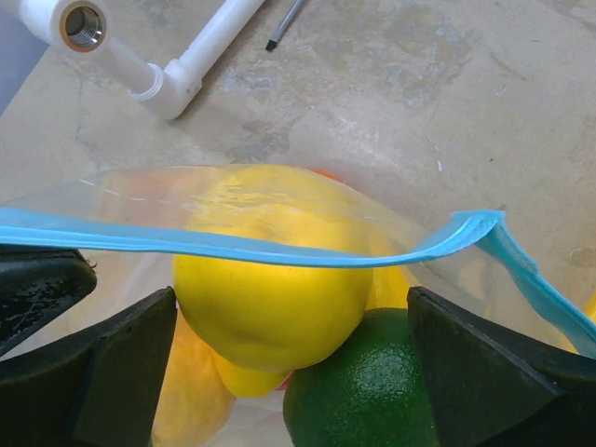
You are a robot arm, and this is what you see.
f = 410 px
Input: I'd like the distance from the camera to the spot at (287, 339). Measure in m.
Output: 0.126 meters
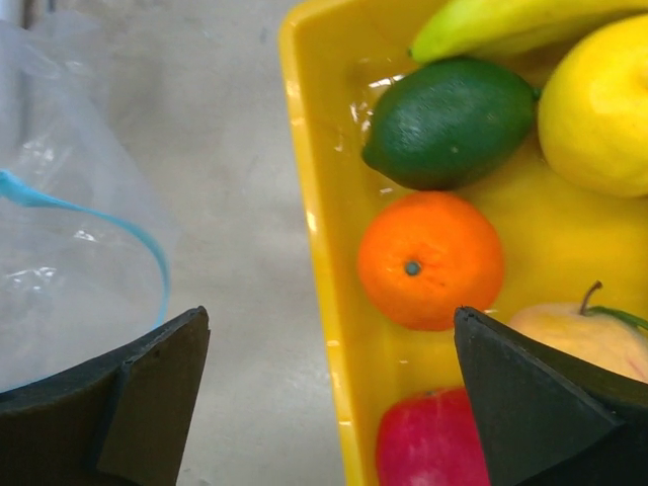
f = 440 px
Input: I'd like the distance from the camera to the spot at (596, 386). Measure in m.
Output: 0.078 meters
